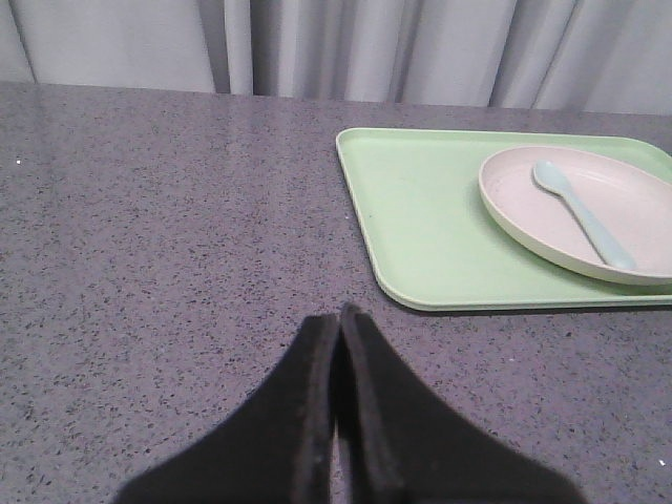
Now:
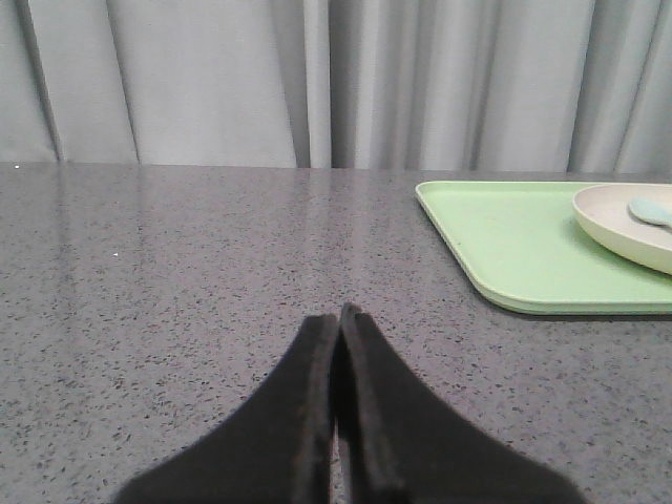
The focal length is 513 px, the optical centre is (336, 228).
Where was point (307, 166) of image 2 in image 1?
[226, 90]
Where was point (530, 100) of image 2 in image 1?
[461, 32]
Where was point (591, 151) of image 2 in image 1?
[514, 87]
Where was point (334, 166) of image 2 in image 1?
[256, 91]
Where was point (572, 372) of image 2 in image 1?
[447, 378]
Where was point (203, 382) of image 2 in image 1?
[111, 407]
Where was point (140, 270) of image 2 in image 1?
[43, 254]
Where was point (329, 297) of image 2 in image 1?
[239, 290]
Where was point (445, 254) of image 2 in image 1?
[356, 229]
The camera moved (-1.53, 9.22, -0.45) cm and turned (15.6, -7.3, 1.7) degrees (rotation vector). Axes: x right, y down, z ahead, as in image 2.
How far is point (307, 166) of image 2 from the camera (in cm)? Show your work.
In image 1: (226, 90)
Lens distortion: small
Without the rotation = (226, 90) rotated by (-15.6, 7.3, -1.7) degrees = (294, 236)
Shift in y = 236 − 166 = 70 px
Pixels from centre = 236 − 228 = 8 px
Depth = (focal length × move down − pixels from centre × move ahead) / shift = (513 × 9.22 − 8 × (-0.45)) / 70 = (4729.86 − (-3.6)) / 70 = 4733.46 / 70 = 67.6 cm
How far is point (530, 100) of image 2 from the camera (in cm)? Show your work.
In image 1: (461, 32)
Lens distortion: small
Without the rotation = (461, 32) rotated by (-15.6, 7.3, -1.7) degrees = (519, 172)
Shift in y = 172 − 100 = 72 px
Pixels from centre = 172 − 228 = -56 px
Depth = (focal length × move down − pixels from centre × move ahead) / shift = (513 × 9.22 − (-56) × (-0.45)) / 72 = (4729.86 − 25.2) / 72 = 4704.66 / 72 = 65.3 cm
